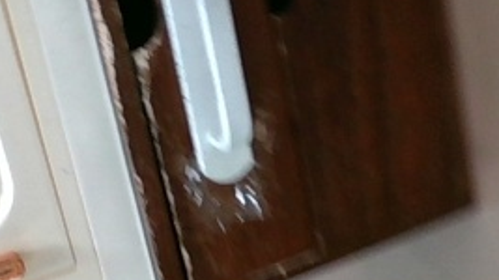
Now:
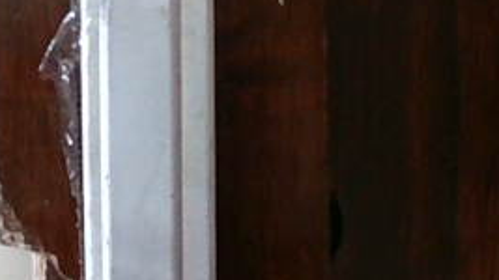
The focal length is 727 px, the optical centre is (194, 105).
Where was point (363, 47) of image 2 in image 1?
out of view
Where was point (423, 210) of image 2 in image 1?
out of view
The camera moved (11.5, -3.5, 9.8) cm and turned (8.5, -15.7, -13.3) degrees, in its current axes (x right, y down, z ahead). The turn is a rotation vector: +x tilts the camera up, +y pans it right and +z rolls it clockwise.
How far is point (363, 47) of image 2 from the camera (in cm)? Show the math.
Match in image 1: out of view, so can't triangulate
Depth by eye ≈ 27.4 cm
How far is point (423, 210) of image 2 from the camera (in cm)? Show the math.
Match in image 1: out of view, so can't triangulate
Depth by eye ≈ 27.7 cm
